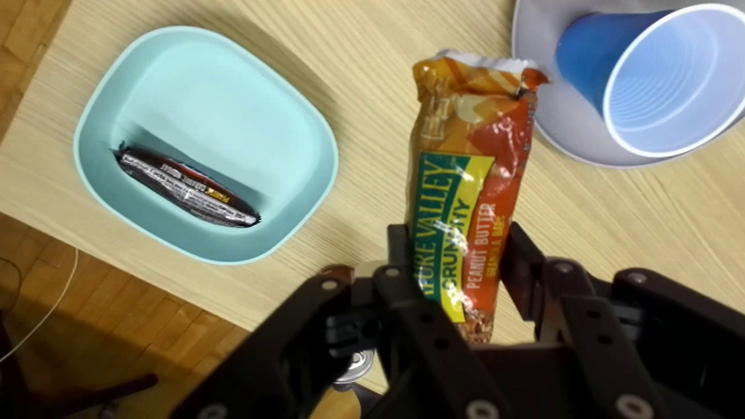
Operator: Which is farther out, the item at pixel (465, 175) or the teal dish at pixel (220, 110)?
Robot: the teal dish
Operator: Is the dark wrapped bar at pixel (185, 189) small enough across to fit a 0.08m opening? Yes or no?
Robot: yes
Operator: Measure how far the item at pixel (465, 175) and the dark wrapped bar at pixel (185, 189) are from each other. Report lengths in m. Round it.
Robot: 0.29m
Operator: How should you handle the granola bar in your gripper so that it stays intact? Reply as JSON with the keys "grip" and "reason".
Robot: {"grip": "hold it gently but securely, without squeezing or bending it", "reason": "a crunchy bar can crumble inside its wrapper"}
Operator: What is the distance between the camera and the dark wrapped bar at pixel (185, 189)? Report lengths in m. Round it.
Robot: 0.36m
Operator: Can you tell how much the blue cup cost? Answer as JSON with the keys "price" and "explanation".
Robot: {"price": null, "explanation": "I can't tell what the cup cost from the photo, as no price is shown"}
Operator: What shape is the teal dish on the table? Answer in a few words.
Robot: A rectangle with rounded corners
